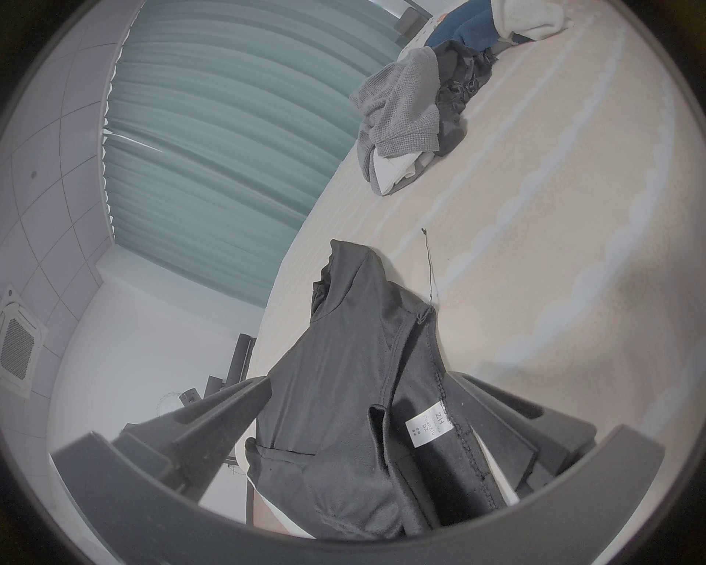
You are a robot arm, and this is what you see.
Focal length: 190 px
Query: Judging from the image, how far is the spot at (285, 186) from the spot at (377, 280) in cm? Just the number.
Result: 153.8
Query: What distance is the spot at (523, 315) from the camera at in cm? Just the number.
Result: 8.6
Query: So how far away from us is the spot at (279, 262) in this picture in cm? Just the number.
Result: 200.1
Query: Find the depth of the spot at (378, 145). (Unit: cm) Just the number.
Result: 21.6
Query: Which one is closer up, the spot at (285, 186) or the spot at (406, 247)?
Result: spot at (406, 247)
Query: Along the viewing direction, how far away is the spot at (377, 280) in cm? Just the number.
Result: 20.1
